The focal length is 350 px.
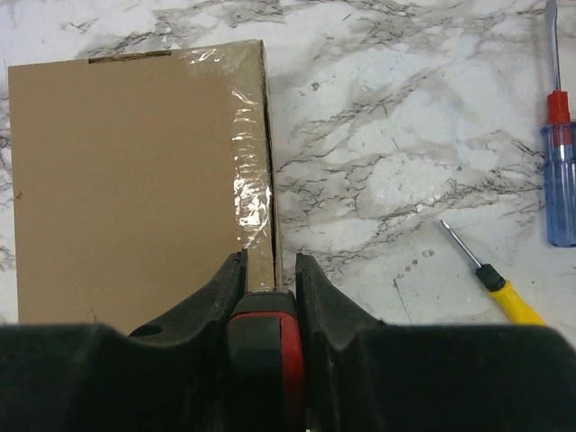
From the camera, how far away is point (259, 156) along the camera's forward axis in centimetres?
23.5

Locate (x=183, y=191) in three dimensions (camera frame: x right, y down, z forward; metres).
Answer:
(-0.073, -0.018, 0.238)

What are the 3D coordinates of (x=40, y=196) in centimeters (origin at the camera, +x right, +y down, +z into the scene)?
(-17.6, -1.5, 24.4)

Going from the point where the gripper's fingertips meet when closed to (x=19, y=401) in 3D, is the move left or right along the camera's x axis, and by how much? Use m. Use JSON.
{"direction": "left", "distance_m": 0.017}

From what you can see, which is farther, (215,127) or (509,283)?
(509,283)

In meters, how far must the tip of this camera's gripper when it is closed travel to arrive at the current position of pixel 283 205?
0.15

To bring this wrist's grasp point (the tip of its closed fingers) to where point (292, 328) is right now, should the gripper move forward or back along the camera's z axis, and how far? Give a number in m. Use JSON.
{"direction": "back", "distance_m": 0.059}

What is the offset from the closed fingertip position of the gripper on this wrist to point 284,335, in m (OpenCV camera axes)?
(0.004, 0.009, -0.062)

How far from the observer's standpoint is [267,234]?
0.23m

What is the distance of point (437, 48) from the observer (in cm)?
29.2

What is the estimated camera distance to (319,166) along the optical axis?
295 millimetres

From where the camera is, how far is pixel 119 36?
0.31m

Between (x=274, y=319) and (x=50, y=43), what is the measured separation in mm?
357

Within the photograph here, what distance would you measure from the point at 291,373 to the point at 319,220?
215mm

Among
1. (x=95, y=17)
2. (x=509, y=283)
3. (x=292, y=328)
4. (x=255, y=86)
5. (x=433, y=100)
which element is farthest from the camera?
(x=95, y=17)

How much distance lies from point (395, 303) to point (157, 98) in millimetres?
238

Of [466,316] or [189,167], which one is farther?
[466,316]

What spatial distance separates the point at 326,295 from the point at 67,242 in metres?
0.22

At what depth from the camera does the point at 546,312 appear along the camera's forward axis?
11.02 inches

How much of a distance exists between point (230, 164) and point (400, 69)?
0.17 meters

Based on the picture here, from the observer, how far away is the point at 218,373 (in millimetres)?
78

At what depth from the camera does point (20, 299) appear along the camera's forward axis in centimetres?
24.1

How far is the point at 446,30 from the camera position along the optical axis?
0.959ft

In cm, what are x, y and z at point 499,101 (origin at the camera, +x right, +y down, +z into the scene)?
(17.2, -9.7, 28.8)

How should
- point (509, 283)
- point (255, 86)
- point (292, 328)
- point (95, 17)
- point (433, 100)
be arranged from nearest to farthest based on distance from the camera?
point (292, 328) < point (255, 86) < point (509, 283) < point (433, 100) < point (95, 17)

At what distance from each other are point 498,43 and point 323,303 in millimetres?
307

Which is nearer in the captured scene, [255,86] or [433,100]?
[255,86]
